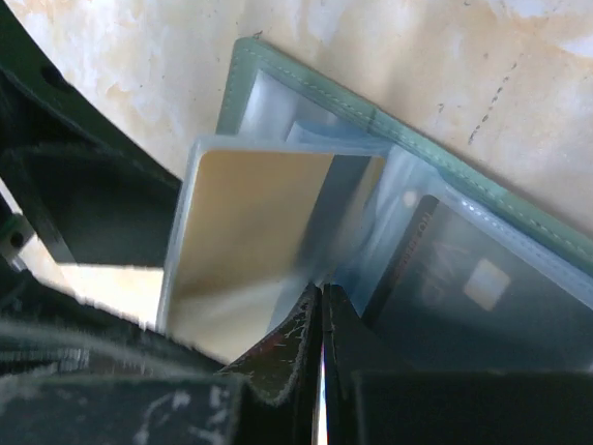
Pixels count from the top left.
| the tan-gold credit card at <250, 212> observed depth (inches) | 4.4 |
| dist the dark card at <490, 296> to the tan-gold credit card at <250, 212> (inches) | 2.6 |
| camera range to the spot at <28, 189> (inches) | 5.5 |
